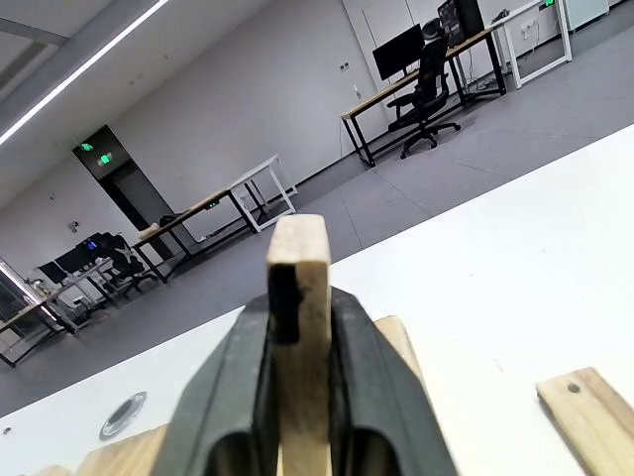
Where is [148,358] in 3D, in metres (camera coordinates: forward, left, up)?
(0.454, 0.250, -0.147)

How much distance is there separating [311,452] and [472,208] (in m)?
0.335

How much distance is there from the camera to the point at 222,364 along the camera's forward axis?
0.066 meters

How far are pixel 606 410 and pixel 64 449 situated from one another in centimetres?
52.4

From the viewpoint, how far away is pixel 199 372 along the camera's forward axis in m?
0.067

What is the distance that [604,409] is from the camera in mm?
133

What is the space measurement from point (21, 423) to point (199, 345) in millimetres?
414

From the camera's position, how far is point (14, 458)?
1.369 feet

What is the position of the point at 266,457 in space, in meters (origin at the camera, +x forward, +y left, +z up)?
(0.062, 0.010, -0.041)

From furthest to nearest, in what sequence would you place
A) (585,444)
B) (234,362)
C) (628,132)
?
(628,132) → (585,444) → (234,362)

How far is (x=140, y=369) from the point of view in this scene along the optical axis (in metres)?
0.439

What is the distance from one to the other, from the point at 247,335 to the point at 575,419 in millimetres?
161

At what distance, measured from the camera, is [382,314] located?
273 millimetres

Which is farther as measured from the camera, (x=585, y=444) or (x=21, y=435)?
(x=21, y=435)

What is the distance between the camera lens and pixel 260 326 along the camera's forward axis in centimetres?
7.5

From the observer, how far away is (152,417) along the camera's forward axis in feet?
1.058

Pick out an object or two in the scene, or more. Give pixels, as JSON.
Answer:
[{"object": "tilted short crossbar", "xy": [299, 248]}]

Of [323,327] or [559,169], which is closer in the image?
[323,327]
